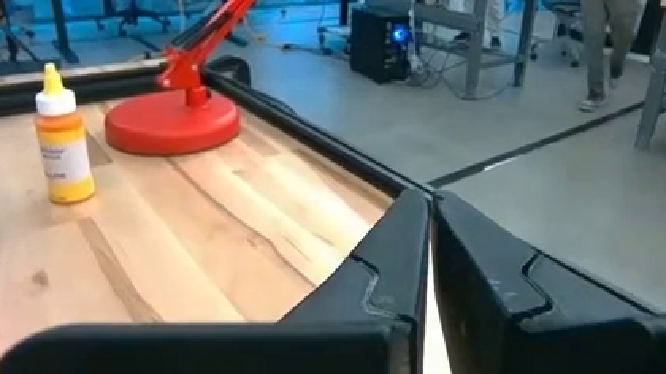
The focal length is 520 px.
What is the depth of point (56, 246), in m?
0.390
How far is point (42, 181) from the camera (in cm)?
47.8
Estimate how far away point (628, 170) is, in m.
2.324
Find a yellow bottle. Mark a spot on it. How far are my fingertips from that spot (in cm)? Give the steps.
Where the fingertips would meet: pixel (439, 222), depth ≈ 10.9 cm
Yellow bottle: pixel (59, 119), depth ≈ 42.4 cm
Forward = object depth - fingertip depth = 42.4 - 10.9 = 31.5 cm
Right of the fingertips ≈ -28.4 cm
Down from the fingertips ≈ -3.1 cm
Total distance = sqrt(forward^2 + right^2 + down^2) = sqrt(31.5^2 + (-28.4)^2 + (-3.1)^2) = 42.5 cm
